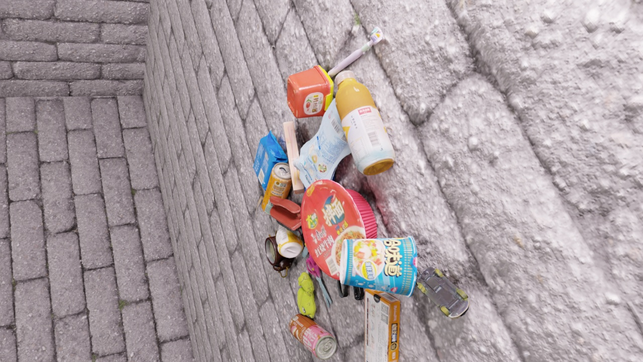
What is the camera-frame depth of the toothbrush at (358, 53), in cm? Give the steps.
Edges: (331, 77), (381, 30)
True size parallel to the image plane ≈ 12.4 cm
Apparent size = √((381 − 331)² + (77 − 30)²) = 69 px
Focal length ≈ 460 px
Depth = focal length × true size / apparent size = 460 × 12.4 / 69 = 82.7 cm
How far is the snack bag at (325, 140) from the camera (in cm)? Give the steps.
Edges: (334, 99), (305, 187)
True size parallel to the image plane ≈ 18.3 cm
Apparent size = √((334 − 305)² + (187 − 99)²) = 93 px
Depth = focal length × true size / apparent size = 460 × 18.3 / 93 = 90.5 cm
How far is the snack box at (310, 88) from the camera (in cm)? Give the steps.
Edges: (315, 65), (315, 116)
True size parallel to the image plane ≈ 10.3 cm
Apparent size = 116 − 65 = 51 px
Depth = focal length × true size / apparent size = 460 × 10.3 / 51 = 92.9 cm
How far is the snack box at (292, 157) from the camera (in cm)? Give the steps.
Edges: (288, 121), (298, 193)
True size parallel to the image plane ≈ 16.9 cm
Apparent size = √((298 − 288)² + (193 − 121)²) = 73 px
Depth = focal length × true size / apparent size = 460 × 16.9 / 73 = 106.5 cm
